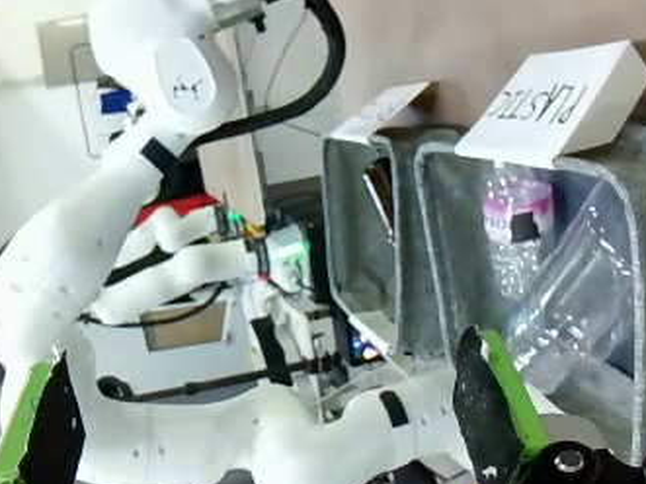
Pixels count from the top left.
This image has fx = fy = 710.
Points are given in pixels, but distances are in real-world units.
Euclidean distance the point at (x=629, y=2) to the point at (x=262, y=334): 1.787 m
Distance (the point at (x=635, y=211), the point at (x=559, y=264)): 0.206 m
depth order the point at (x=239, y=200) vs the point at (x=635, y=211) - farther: the point at (x=239, y=200)
